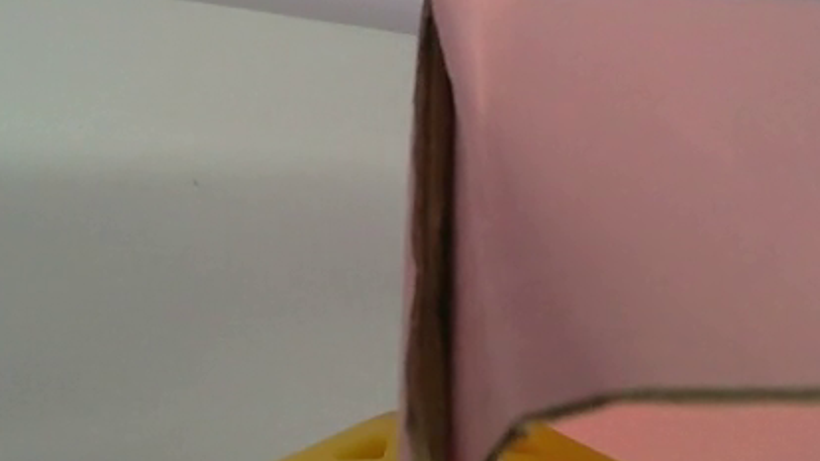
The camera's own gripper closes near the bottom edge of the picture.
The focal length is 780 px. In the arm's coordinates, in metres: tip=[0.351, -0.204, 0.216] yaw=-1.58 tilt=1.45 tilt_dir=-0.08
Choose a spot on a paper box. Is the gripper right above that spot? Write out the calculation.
Paper box: at (745, 206)
Going straight down, the gripper lands at: (456, 454)
Gap right in the image ≈ -0.002 m
Gap up in the image ≈ -0.009 m, after correcting for the viewing angle (in raw pixels, the point is above the landing spot)
Image right, in the arm's axes = (cos(yaw), sin(yaw)) = (cos(-1.58), sin(-1.58)) = (-0.009, -1.000)
Image up, in the arm's axes = (-sin(yaw), cos(yaw)) = (1.000, -0.009)
Move = gap right * image right + gap up * image up = -0.002 * (-0.009, -1.000) + (-0.009) * (1.000, -0.009) = (-0.009, 0.002) m
Target = tip + move = (0.351, -0.204) + (-0.009, 0.002) = (0.342, -0.202) m
Distance to move = sqrt((-0.009)^2 + 0.002^2) = 0.009 m
Lined up (within 0.02 m)? 0.009 < 0.02, so yes
